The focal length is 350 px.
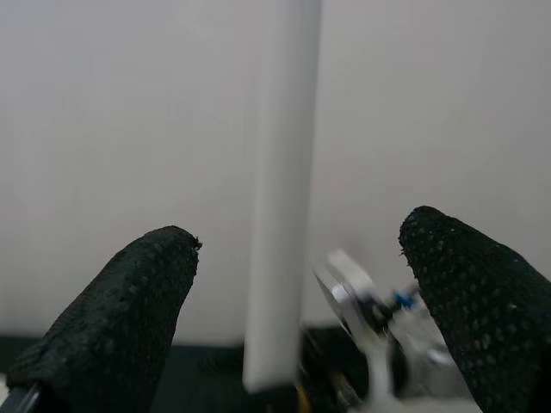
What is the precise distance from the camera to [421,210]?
99 mm

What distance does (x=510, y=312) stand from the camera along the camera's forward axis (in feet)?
0.21

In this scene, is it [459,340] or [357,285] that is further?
[357,285]

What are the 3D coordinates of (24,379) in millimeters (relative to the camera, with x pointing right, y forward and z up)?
(-39, 53, -26)

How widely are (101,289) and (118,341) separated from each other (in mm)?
11

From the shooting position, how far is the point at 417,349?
0.766 ft

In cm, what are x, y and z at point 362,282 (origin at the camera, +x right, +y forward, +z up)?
(5.9, 24.9, -5.4)

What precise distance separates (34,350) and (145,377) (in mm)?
21

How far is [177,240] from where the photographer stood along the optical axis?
88 mm

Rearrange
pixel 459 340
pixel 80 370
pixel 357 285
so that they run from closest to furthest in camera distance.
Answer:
pixel 80 370 → pixel 459 340 → pixel 357 285

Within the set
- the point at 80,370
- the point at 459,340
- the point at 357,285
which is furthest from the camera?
the point at 357,285

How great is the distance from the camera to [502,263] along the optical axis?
0.231 feet

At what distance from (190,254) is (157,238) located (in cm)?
1.3

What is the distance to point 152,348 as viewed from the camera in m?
0.07

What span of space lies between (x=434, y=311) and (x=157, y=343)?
64 millimetres

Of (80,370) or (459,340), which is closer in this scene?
(80,370)

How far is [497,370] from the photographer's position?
0.216 feet

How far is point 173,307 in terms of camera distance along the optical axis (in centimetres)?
8.3

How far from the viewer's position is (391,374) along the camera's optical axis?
248mm

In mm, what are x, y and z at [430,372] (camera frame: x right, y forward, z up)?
(100, 231, -110)
